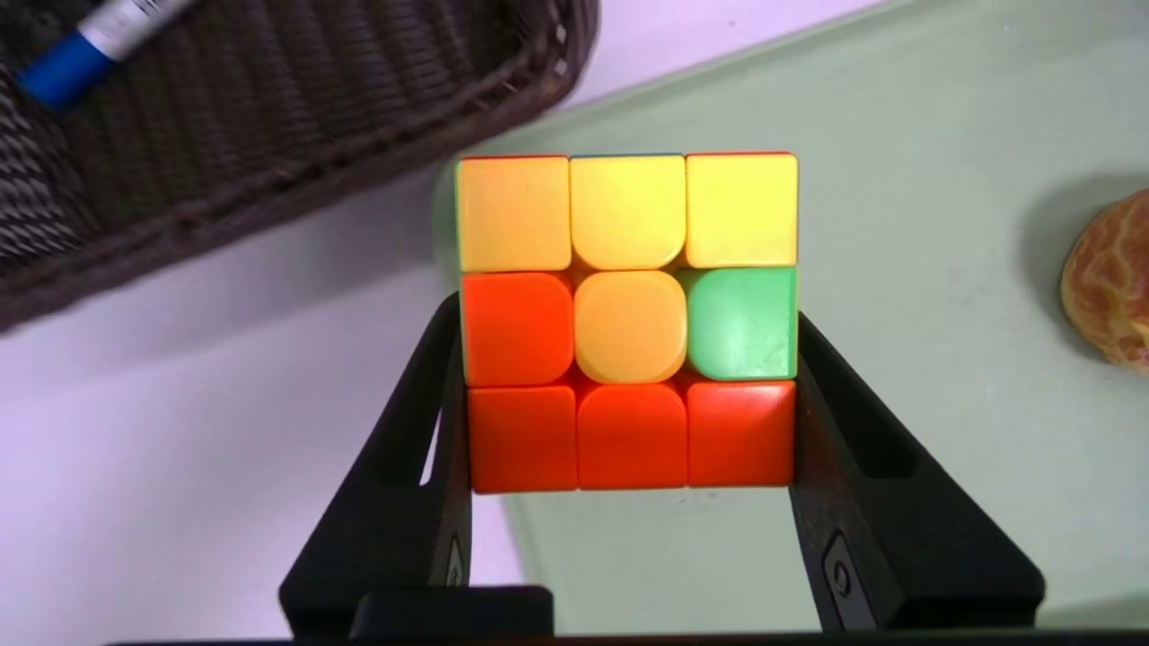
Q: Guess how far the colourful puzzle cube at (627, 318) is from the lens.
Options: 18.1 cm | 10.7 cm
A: 10.7 cm
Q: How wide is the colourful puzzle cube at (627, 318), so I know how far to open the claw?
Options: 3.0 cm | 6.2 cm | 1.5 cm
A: 6.2 cm
